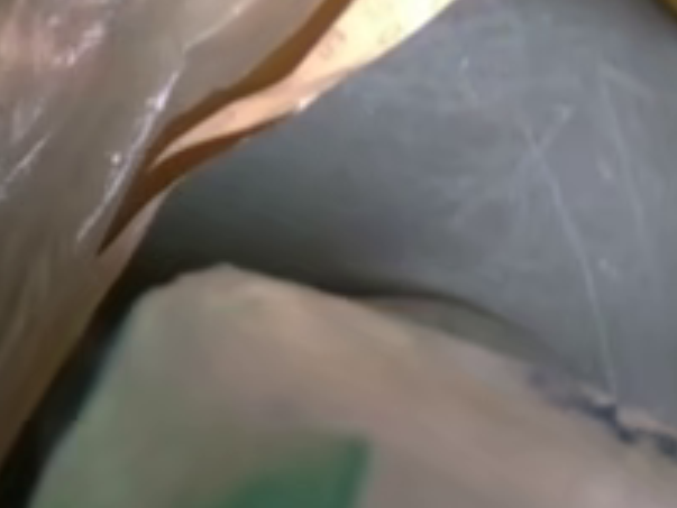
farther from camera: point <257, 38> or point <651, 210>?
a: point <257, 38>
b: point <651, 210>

b

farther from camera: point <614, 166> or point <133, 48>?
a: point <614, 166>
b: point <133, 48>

a

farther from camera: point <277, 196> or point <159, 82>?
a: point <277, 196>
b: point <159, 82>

a

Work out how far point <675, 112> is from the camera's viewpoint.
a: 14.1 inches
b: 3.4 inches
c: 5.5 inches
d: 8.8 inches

c

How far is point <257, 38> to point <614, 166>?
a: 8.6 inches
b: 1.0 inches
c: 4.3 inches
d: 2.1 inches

d

